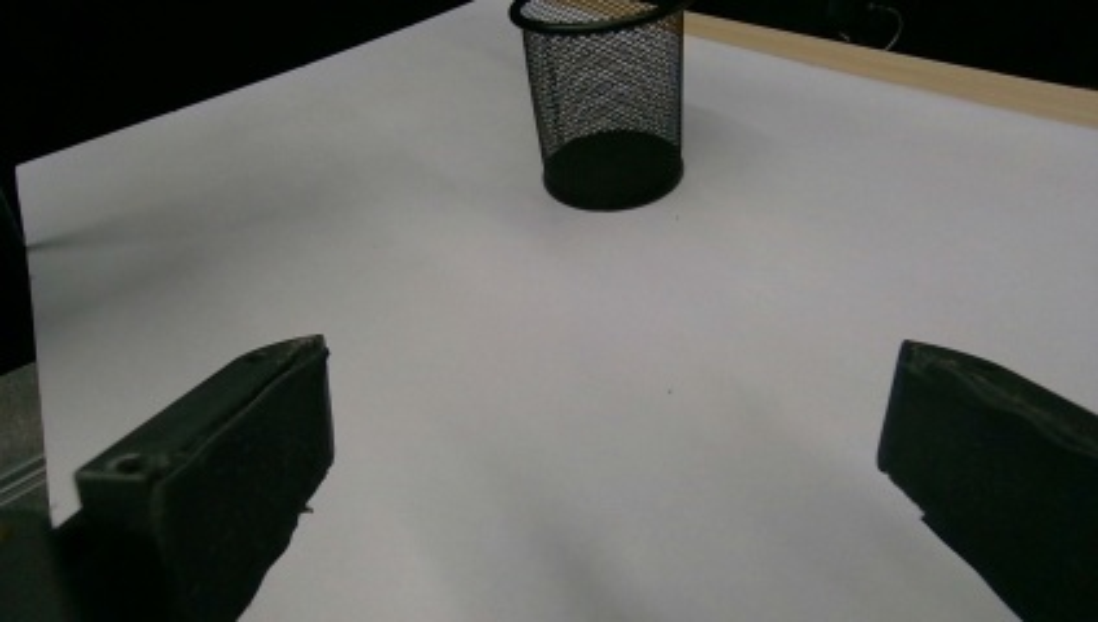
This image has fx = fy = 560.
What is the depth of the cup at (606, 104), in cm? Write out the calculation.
Physical span ≈ 7.6 cm
Edge pixels: (534, 104), (682, 104)
Apparent span = 682 - 534 = 148 px
Distance = focal length × physical span / apparent span = 560 × 7.6 / 148 = 28.8 cm
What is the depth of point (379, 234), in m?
0.323
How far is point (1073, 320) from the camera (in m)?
0.212
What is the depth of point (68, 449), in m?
0.244
